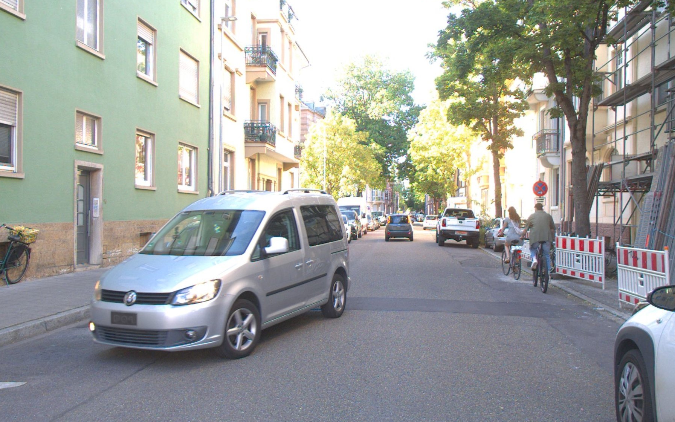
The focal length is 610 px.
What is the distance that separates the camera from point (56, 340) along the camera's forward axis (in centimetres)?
793

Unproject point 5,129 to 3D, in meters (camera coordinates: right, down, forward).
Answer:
(-7.21, -1.70, 13.22)

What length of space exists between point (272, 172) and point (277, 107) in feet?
14.2

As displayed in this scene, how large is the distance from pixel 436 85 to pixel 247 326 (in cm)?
2603

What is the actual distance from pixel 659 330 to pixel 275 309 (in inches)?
171

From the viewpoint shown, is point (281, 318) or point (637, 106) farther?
point (637, 106)

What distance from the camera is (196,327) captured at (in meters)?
6.19

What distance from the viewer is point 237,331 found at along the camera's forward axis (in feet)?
21.1

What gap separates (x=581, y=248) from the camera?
14384 millimetres

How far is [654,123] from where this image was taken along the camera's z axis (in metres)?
18.5

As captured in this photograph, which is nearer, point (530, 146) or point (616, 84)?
point (616, 84)

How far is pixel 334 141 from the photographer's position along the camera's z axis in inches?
2299

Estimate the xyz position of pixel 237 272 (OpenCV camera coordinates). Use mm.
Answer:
(-1085, 638, 6558)

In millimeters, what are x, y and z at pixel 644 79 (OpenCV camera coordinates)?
(8529, -3476, 16945)

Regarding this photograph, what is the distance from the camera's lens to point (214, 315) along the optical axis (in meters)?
6.27

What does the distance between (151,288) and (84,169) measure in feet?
30.5

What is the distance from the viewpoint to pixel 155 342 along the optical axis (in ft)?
20.5

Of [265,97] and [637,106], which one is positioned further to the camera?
[265,97]

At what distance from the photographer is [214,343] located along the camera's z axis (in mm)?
6257

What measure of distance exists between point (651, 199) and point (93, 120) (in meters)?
12.9

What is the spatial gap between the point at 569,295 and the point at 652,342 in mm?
9004

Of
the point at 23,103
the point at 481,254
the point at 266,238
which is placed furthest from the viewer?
the point at 481,254

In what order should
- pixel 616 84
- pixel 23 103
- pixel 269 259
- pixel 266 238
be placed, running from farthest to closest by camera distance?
pixel 616 84, pixel 23 103, pixel 266 238, pixel 269 259
